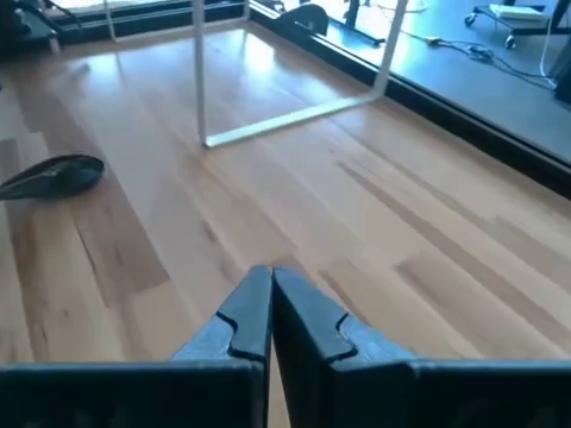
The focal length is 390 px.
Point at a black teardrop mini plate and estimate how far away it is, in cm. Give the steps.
Position in the image: (44, 178)
Edge pixels: (35, 164), (44, 198)
Apparent size = sqrt((44 - 35)^2 + (198 - 164)^2) = 35 px
Physical size: about 2.9 cm
Distance from the camera = focal length * physical size / apparent size = 390 * 2.9 / 35 = 32.3 cm
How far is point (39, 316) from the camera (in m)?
0.231
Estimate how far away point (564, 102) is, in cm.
228.1
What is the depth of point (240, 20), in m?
0.643
